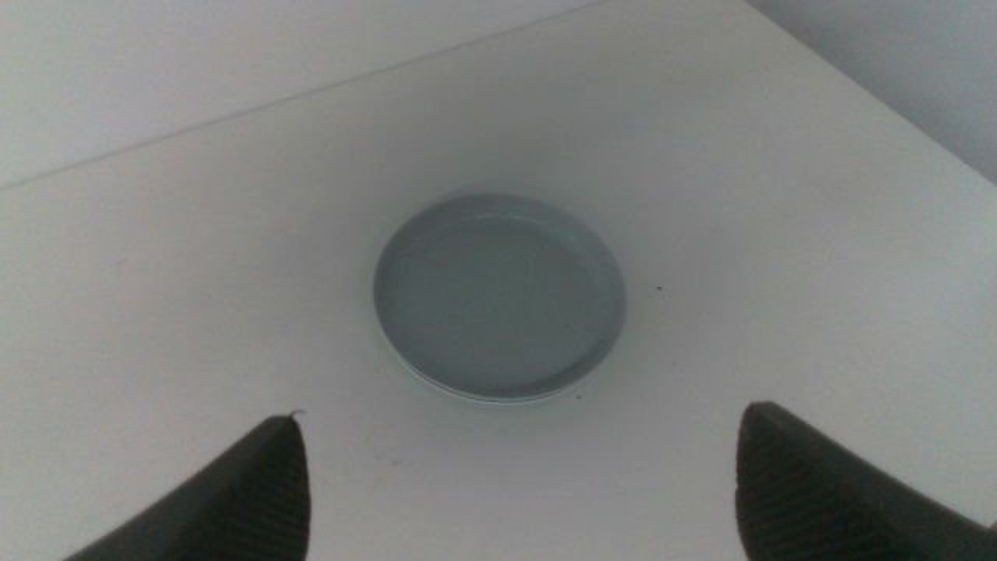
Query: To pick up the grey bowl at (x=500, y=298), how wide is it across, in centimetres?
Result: approximately 18.6 centimetres
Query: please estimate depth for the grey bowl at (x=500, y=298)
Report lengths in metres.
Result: approximately 0.536 metres
